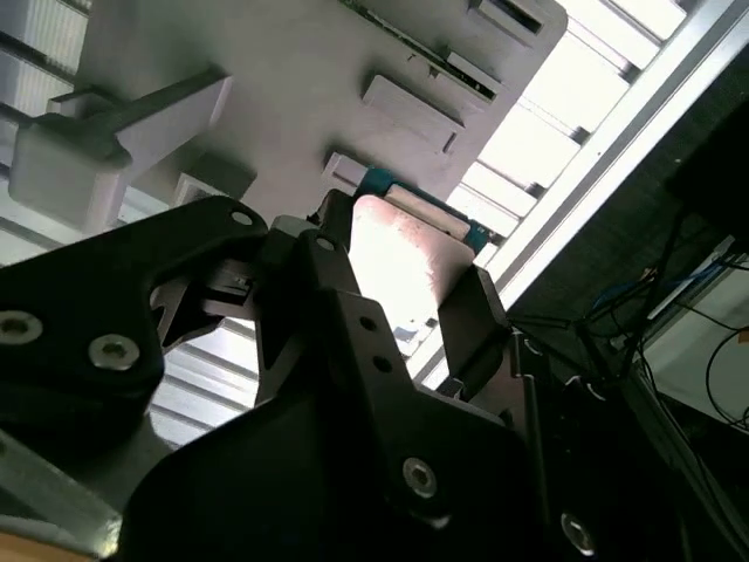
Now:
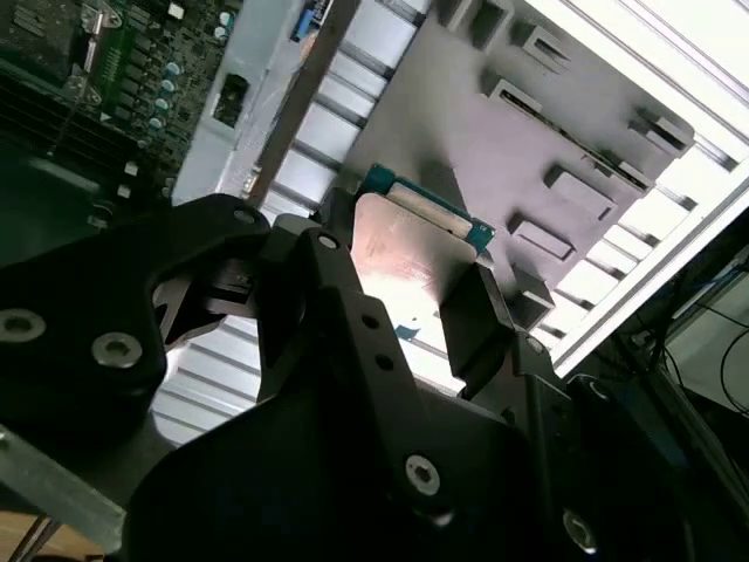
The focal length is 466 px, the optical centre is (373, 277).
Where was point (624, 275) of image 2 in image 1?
[504, 240]
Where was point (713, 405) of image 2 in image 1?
[699, 416]
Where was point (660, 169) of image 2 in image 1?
[526, 77]
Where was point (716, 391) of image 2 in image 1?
[702, 400]
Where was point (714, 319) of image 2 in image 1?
[697, 320]
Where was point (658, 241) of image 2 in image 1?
[544, 190]
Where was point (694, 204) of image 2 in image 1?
[587, 134]
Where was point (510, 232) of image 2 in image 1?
[327, 171]
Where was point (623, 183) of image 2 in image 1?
[461, 89]
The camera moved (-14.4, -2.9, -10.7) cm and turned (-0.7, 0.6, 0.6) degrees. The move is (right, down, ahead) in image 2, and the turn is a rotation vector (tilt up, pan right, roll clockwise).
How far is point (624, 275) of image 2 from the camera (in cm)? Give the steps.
Same point in image 1: (504, 240)
Lens distortion: small
Without the rotation = (504, 240) rotated by (0.7, -0.6, -0.6) degrees = (498, 233)
Shift in x = 498 - 624 = -126 px
Pixels from centre = 498 - 373 = 125 px
Depth = (focal length * move right - pixels from centre * move ahead) / shift = (466 * (-14.4) - 125 * (-10.7)) / (-126) = (-6710.4 - (-1337.5)) / (-126) = -5372.9 / (-126) = 42.6 cm
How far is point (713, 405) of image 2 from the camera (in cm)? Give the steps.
Same point in image 1: (699, 416)
Lens distortion: small
Without the rotation = (699, 416) rotated by (0.7, -0.6, -0.6) degrees = (692, 405)
Shift in x = 692 - 713 = -21 px
Pixels from centre = 692 - 373 = 319 px
Depth = (focal length * move right - pixels from centre * move ahead) / shift = (466 * (-14.4) - 319 * (-10.7)) / (-21) = (-6710.4 - (-3413.3)) / (-21) = -3297.1 / (-21) = 157.0 cm
